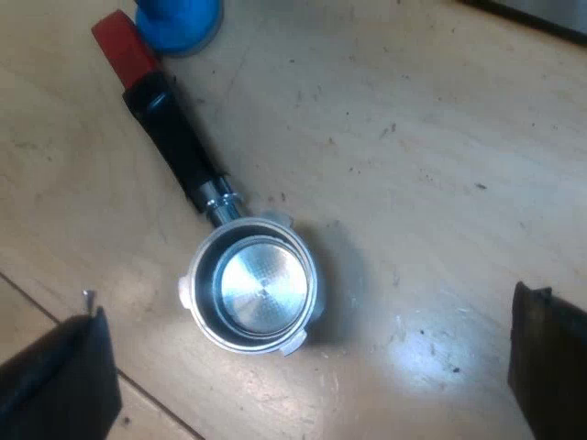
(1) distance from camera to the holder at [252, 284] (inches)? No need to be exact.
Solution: 10in
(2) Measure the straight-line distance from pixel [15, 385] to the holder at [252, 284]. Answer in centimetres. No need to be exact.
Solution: 19cm
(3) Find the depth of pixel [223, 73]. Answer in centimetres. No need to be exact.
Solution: 31cm
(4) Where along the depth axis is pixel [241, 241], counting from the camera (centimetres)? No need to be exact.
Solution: 26cm
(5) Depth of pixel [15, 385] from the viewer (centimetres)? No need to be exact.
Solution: 7cm
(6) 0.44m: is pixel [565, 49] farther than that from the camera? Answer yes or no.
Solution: no
